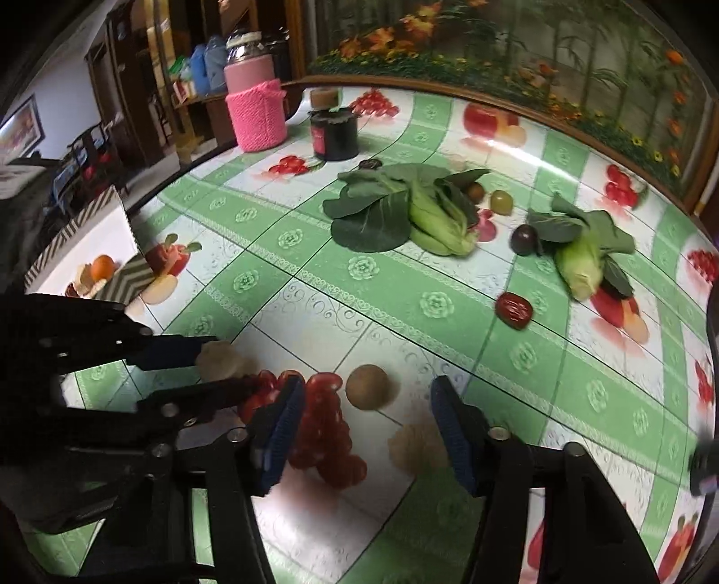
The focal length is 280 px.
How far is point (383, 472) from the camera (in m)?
0.122
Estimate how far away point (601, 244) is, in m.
0.171
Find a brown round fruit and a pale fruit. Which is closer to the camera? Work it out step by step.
Brown round fruit: at (368, 388), depth ~ 14.1 cm
Pale fruit: at (163, 286), depth ~ 19.3 cm
Depths: 14.1 < 19.3
Closer to the camera: brown round fruit
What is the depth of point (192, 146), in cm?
151.8
